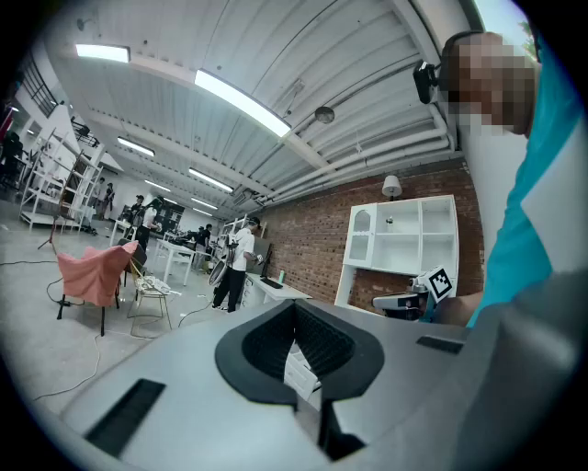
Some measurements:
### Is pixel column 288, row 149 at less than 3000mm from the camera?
yep

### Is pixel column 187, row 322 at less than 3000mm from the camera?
yep

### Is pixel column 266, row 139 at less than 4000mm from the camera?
yep

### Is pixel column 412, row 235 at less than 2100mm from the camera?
yep

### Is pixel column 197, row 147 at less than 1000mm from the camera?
nope

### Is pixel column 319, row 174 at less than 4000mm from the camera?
yep

